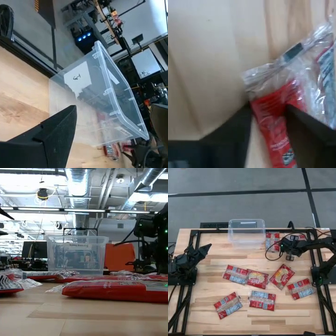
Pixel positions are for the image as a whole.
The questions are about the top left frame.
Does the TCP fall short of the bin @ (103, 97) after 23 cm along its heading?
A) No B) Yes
A) No
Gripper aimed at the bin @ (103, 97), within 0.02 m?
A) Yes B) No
B) No
